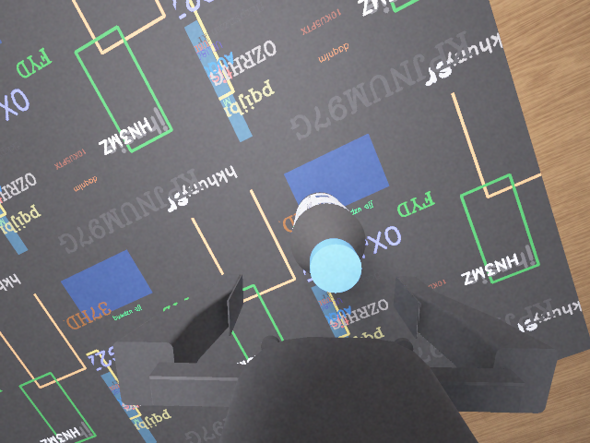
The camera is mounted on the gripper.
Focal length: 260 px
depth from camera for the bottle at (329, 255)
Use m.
It's 0.152 meters away.
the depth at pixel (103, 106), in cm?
31.5 centimeters or so.
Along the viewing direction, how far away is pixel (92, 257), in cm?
Roughly 35.3 centimeters.
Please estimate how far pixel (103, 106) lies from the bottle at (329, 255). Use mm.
About 336 millimeters apart.
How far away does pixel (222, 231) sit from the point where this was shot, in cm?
About 33.9 centimeters from the camera.
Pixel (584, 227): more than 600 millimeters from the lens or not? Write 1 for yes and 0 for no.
1
